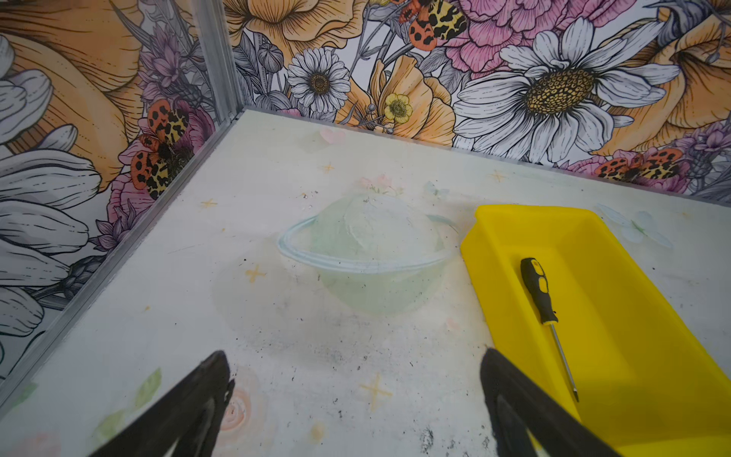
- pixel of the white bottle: White bottle not found.
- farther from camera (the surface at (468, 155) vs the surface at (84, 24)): surface at (468, 155)
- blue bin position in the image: Not in the image.
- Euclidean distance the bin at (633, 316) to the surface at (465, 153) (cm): 38
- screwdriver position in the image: (543, 301)
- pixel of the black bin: Can't see any black bin.
